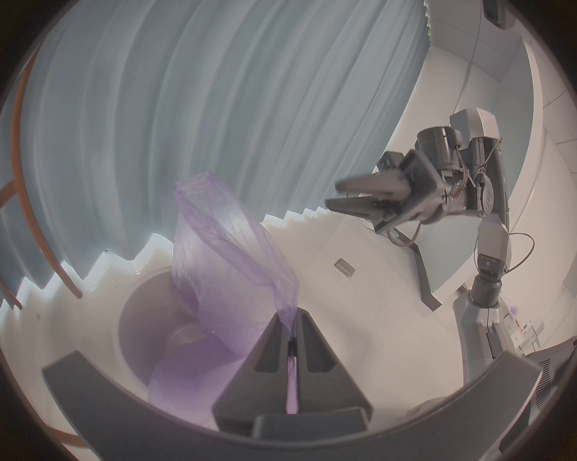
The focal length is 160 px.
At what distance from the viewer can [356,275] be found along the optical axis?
0.822m

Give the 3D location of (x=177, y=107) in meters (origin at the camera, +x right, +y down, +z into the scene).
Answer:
(-0.286, -0.320, 0.276)

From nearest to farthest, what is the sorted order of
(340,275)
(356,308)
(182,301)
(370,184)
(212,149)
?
1. (370,184)
2. (182,301)
3. (212,149)
4. (356,308)
5. (340,275)

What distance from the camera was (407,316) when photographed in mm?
674

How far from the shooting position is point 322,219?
1236 mm

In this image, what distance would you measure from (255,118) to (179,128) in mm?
236

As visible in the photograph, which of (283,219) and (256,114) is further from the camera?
(283,219)

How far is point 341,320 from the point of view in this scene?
548 mm

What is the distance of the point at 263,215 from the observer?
2.710 ft

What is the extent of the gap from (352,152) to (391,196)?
1.112 meters

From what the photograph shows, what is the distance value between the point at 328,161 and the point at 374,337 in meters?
0.973

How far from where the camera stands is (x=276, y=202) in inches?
33.73

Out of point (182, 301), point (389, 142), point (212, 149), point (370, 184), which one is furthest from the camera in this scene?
point (389, 142)

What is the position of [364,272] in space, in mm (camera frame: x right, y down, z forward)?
(463, 251, 873)

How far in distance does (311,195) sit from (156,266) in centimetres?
96.0

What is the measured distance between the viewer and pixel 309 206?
45.38 inches

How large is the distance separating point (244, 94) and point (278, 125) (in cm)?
18.2

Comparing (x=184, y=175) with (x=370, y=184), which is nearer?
(x=370, y=184)

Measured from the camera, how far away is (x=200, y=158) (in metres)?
0.436

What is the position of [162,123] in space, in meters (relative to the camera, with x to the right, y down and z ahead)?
(-0.341, -0.292, 0.293)

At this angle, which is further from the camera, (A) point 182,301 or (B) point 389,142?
(B) point 389,142

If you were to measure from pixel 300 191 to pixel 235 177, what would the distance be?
47.9 centimetres

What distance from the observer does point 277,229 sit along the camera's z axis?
893 mm
